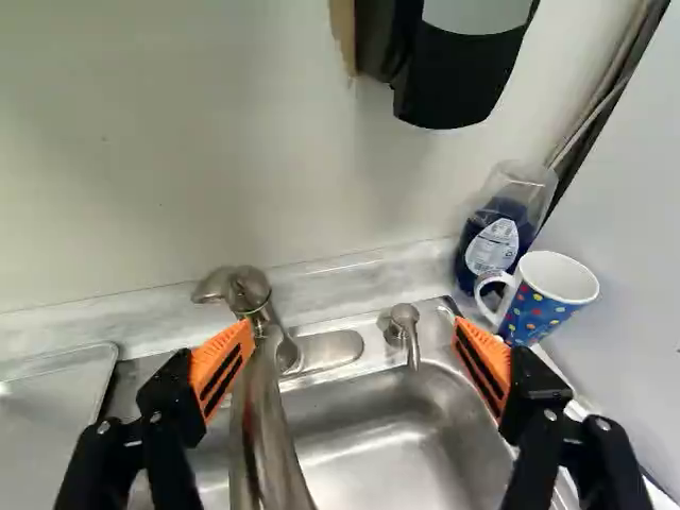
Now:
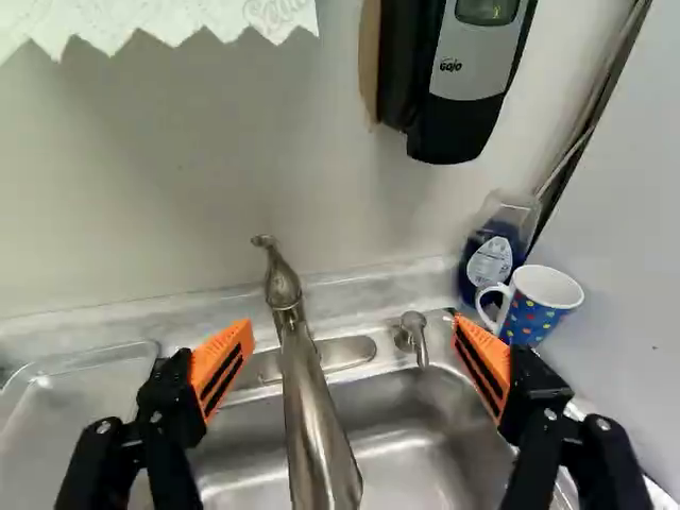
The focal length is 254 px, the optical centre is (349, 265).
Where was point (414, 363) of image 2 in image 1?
[406, 361]
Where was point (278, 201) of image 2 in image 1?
[240, 179]
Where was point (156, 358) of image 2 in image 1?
[117, 361]
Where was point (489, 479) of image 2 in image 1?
[484, 480]
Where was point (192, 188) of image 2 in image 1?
[127, 166]
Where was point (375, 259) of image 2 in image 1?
[362, 245]
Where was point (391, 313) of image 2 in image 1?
[380, 304]
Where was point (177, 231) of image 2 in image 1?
[119, 219]
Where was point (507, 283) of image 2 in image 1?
[511, 271]
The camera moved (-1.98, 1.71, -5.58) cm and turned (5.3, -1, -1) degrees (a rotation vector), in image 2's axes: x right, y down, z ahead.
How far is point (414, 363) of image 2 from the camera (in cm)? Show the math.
Same point in image 1: (406, 361)
Lens distortion: small
Corrected for the turn = (406, 361) rotated by (-5.3, 1, 1) degrees = (411, 390)
Parallax in y = 390 − 363 = 27 px
Pixels from centre = 390 − 265 = 125 px
Depth = (focal length × move down − pixels from centre × move ahead) ÷ parallax = (254 × 1.71 − 125 × (-5.58)) ÷ 27 = (434.34 − (-697.5)) ÷ 27 = 1131.84 ÷ 27 = 41.9 cm
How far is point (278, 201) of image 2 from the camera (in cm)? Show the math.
Same point in image 1: (240, 179)
Lens distortion: small
Corrected for the turn = (240, 179) rotated by (-5.3, 1, 1) degrees = (249, 203)
Parallax in x = 249 − 278 = -29 px
Pixels from centre = 249 − 349 = -100 px
Depth = (focal length × move right − pixels from centre × move ahead) ÷ parallax = (254 × (-1.98) − (-100) × (-5.58)) ÷ (-29) = (-502.92 − 558) ÷ (-29) = -1060.92 ÷ (-29) = 36.6 cm
